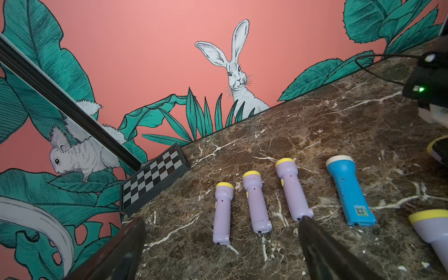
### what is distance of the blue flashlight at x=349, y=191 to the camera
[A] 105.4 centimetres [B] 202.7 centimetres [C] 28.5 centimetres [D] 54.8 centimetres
[C] 28.5 centimetres

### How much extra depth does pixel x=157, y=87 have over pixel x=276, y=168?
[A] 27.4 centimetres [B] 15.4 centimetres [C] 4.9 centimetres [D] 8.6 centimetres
[B] 15.4 centimetres

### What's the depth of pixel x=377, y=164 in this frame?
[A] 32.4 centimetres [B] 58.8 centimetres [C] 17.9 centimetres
[A] 32.4 centimetres

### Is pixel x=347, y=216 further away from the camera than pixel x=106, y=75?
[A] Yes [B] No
[B] No

